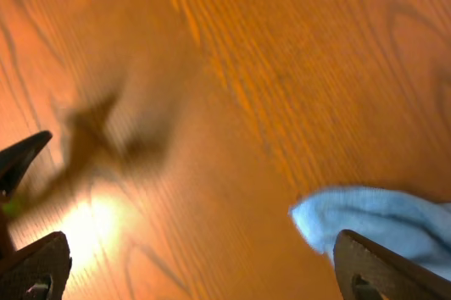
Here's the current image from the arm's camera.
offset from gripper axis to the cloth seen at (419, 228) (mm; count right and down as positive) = 278, 160
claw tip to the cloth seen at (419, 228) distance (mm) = 380
